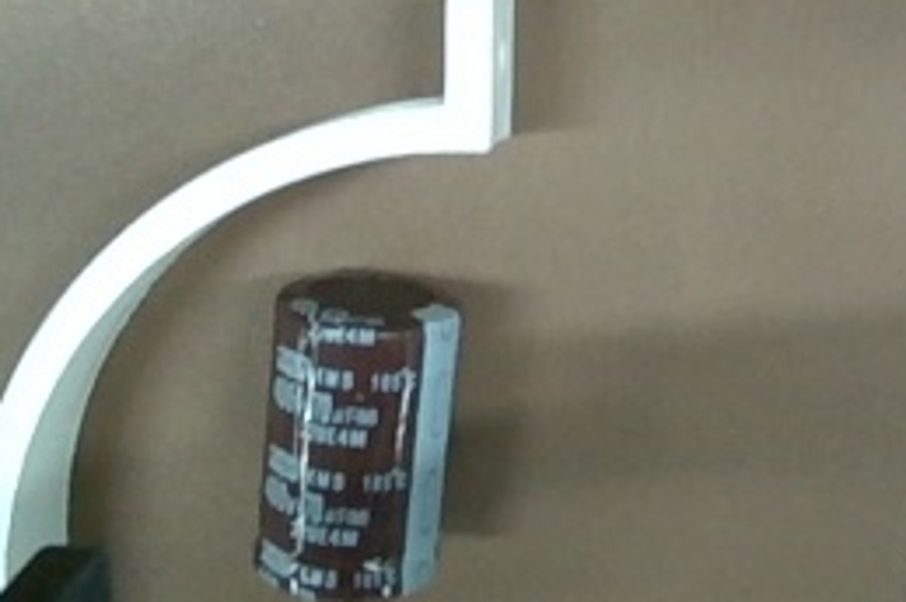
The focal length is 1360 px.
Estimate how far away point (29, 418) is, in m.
0.214
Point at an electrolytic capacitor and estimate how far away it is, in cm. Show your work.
Location: (358, 439)
Edge pixels: (346, 600), (371, 279)
Apparent span = sqrt((371 - 346)^2 + (600 - 279)^2) = 322 px
Actual span: about 5.0 cm
Depth = focal length * actual span / apparent span = 1360 * 5.0 / 322 = 21.1 cm
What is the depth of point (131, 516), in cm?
24.1
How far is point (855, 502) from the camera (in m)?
0.237
